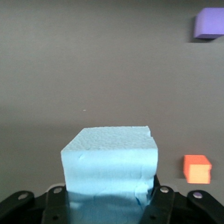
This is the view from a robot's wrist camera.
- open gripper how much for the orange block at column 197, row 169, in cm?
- about 8.5 cm
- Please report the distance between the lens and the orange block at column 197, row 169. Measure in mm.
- about 530 mm
